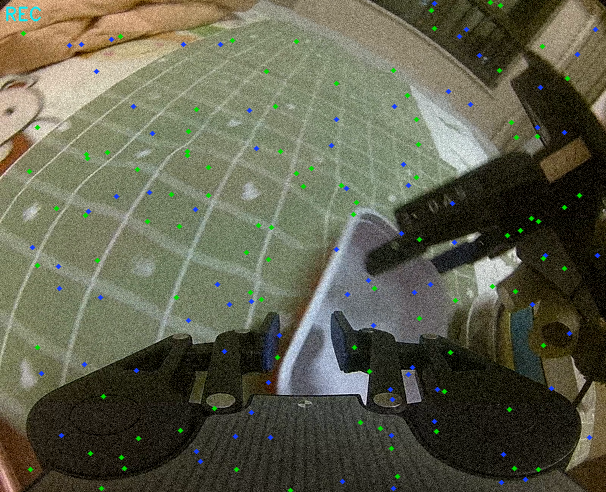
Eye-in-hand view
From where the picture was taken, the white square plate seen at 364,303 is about 20.7 centimetres away.
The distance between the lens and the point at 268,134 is 29.2 centimetres.
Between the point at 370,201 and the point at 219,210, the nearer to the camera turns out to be the point at 219,210.
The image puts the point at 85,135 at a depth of 18.4 centimetres.
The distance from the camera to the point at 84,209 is 15.2 centimetres.
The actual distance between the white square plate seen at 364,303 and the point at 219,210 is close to 13.0 centimetres.
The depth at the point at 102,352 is 12.0 centimetres.
